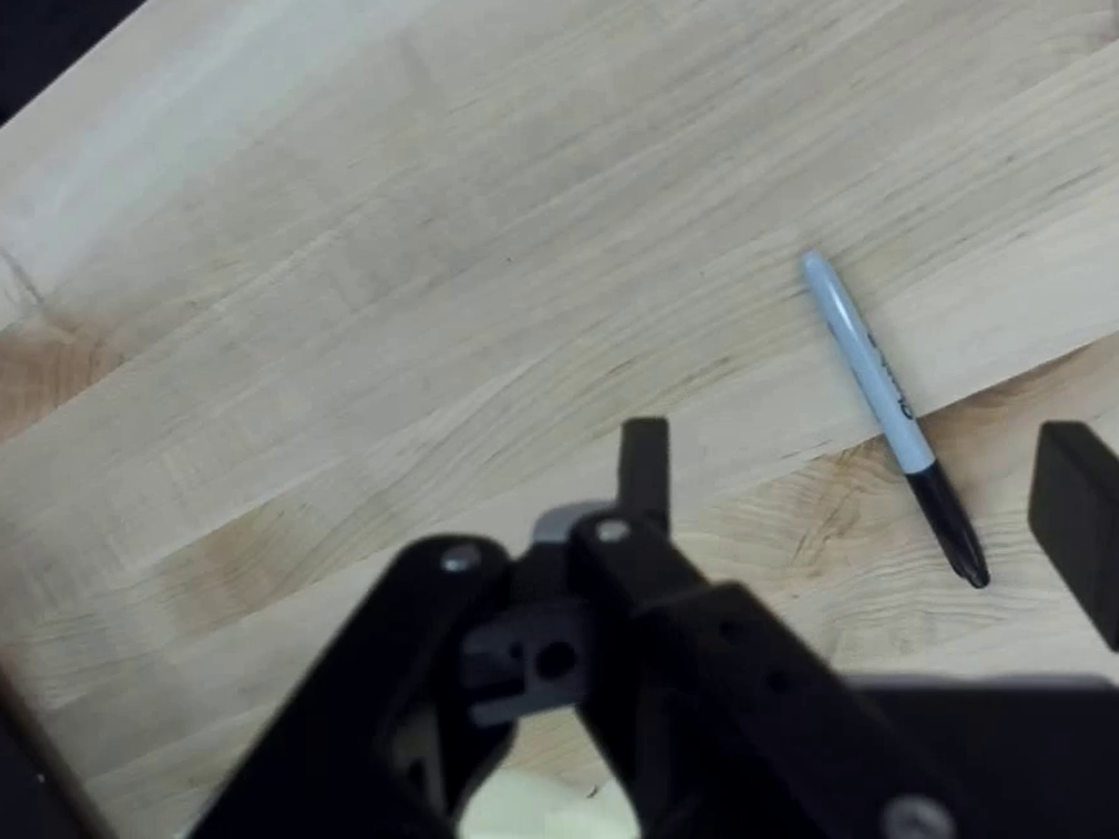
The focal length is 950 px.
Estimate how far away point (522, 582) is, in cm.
11.8
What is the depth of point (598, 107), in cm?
33.6
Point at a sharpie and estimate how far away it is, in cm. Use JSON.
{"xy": [862, 354], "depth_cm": 33.1}
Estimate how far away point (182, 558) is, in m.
0.45
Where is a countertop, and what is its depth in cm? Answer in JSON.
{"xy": [433, 258], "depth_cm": 37.0}
